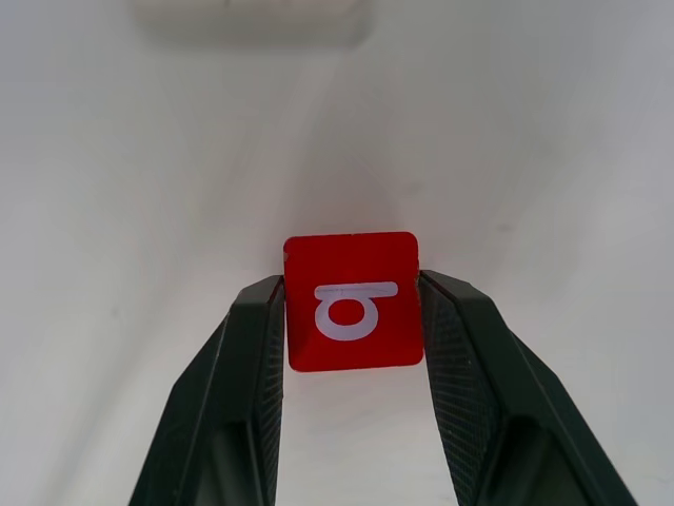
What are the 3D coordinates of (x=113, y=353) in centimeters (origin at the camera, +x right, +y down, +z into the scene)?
(-6.1, 2.8, 11.5)

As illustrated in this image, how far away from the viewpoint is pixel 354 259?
0.322 ft

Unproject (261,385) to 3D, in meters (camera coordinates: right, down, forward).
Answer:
(-0.010, 0.020, 0.063)

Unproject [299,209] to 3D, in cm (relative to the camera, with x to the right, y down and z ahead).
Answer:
(-0.9, -1.2, 11.2)

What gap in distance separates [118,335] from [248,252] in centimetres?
4.3

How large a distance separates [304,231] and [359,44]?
0.163 feet

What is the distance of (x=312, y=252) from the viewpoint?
0.10m

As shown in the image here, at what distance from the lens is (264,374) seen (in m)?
0.07

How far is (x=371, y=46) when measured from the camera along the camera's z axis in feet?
0.34

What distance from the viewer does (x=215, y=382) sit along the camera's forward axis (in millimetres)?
63

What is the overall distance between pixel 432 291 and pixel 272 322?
34 millimetres

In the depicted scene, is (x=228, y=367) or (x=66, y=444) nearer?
(x=228, y=367)

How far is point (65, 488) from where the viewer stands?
0.12 metres

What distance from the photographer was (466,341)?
0.222 feet

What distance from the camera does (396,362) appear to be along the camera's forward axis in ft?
0.32

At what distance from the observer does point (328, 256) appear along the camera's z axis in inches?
3.87

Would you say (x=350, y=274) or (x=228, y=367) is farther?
(x=350, y=274)

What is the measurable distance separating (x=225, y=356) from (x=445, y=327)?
0.04 m

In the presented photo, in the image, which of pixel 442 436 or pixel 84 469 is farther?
pixel 84 469

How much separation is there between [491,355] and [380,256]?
3.9cm

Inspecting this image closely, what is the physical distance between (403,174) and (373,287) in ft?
0.11
